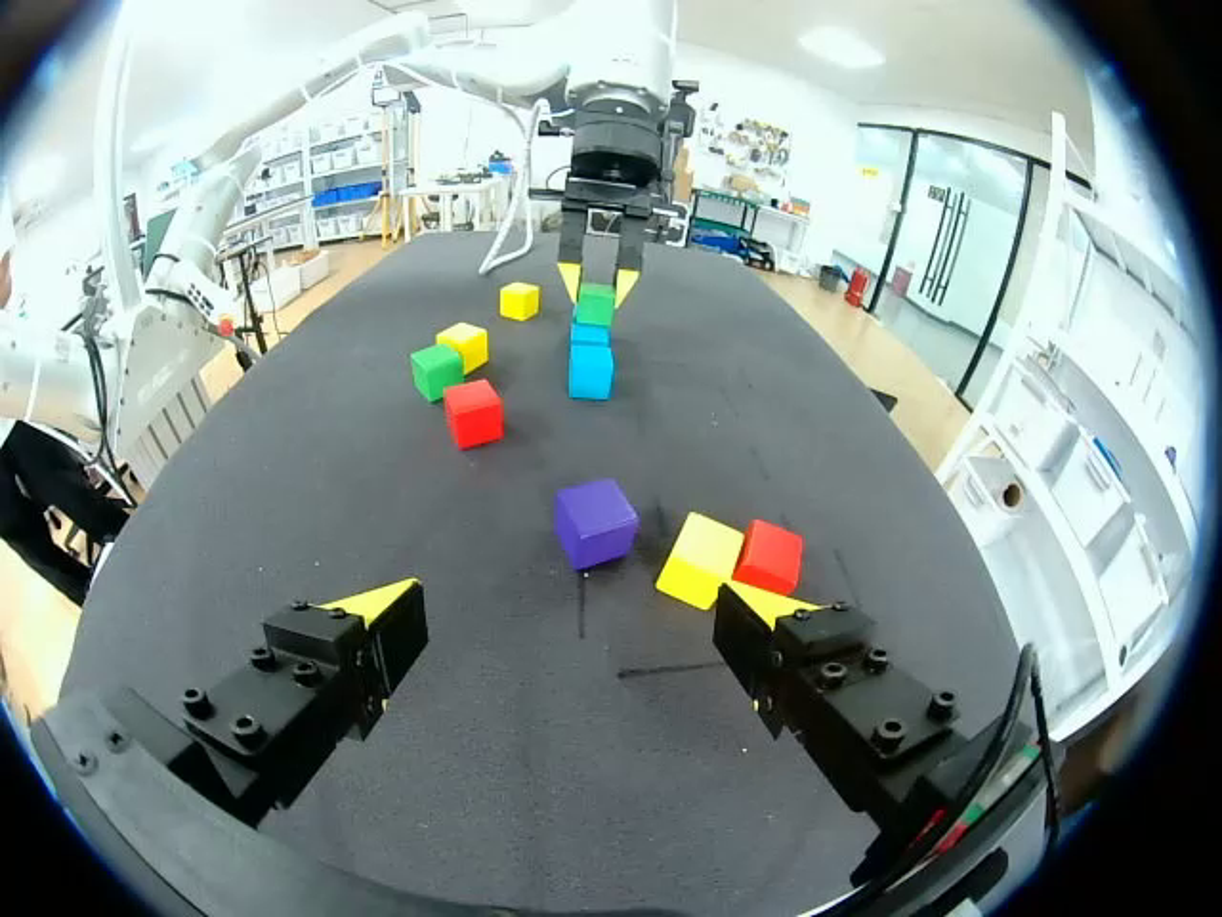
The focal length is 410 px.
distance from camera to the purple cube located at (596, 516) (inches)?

Close to 7.1 in.

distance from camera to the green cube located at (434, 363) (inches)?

Close to 10.6 in.

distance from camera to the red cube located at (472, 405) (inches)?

Close to 9.3 in.

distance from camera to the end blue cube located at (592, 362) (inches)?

Close to 11.4 in.

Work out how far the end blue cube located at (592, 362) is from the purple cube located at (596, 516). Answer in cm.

approx 14.3 cm

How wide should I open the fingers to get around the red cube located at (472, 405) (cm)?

About 3.4 cm.

